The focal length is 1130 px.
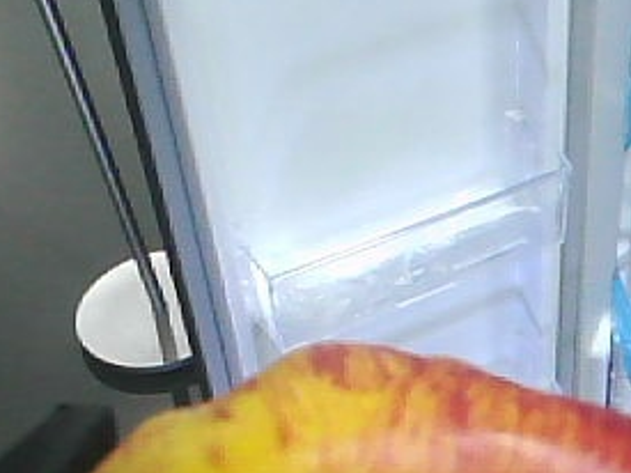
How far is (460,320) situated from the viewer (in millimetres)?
1065

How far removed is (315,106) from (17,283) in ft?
4.422

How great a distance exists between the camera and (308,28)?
820 millimetres

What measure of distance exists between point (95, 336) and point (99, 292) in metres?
0.106

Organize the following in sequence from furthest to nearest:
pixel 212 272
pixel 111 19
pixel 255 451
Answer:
1. pixel 212 272
2. pixel 111 19
3. pixel 255 451

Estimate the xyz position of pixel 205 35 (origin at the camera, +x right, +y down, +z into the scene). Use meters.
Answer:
(-0.075, -0.137, 0.778)

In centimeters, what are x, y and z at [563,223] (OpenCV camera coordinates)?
(22.3, -1.1, 100.8)

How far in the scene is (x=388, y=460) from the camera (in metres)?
0.086

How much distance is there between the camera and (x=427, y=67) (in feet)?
2.912

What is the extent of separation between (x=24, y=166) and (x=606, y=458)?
2.367 meters

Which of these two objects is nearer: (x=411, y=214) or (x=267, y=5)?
(x=267, y=5)

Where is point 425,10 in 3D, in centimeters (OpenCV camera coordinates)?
(8.3, -17.3, 85.5)

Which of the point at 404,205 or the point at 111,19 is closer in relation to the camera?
the point at 111,19

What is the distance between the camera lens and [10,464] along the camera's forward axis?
0.351 feet

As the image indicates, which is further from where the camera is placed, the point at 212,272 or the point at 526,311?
the point at 526,311

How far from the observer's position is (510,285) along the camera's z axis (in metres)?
1.063

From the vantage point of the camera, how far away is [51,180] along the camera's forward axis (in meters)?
2.321

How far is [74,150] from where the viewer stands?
2382mm

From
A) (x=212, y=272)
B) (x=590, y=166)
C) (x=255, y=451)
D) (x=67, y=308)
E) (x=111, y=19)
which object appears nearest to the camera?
(x=255, y=451)

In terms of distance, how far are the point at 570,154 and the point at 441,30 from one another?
0.187 m

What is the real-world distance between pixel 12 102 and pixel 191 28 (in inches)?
75.08

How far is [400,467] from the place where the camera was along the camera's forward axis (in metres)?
0.086

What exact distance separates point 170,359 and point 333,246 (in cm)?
99.2
